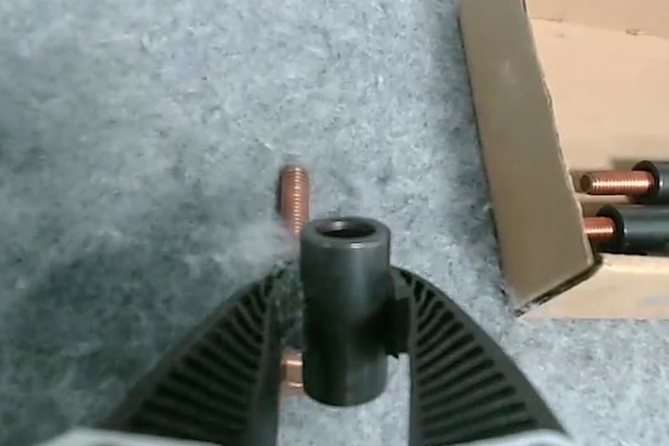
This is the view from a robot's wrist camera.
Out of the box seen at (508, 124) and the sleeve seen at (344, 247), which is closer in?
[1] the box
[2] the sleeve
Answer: 2
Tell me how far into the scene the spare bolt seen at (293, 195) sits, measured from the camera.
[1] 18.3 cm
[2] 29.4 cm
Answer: 1
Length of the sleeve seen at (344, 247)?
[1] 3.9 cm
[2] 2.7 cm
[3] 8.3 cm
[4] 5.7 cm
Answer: 1
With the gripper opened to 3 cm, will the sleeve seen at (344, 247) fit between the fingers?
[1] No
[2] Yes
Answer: 2
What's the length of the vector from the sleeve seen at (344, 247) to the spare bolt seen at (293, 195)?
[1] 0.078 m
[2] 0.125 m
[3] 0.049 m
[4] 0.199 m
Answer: 1
